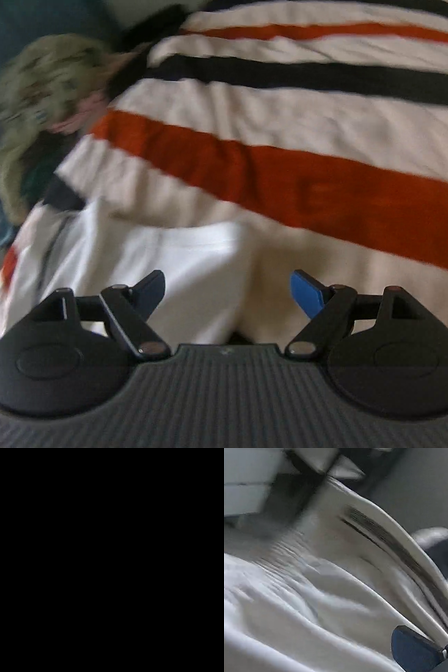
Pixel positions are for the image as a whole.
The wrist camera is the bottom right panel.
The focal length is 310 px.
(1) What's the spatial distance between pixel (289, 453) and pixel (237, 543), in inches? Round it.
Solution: About 19 in.
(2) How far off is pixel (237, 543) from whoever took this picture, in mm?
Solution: About 1332 mm.
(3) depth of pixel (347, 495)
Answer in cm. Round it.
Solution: About 43 cm.
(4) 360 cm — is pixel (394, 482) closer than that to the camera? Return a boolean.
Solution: True
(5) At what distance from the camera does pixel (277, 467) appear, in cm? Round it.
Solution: About 127 cm.
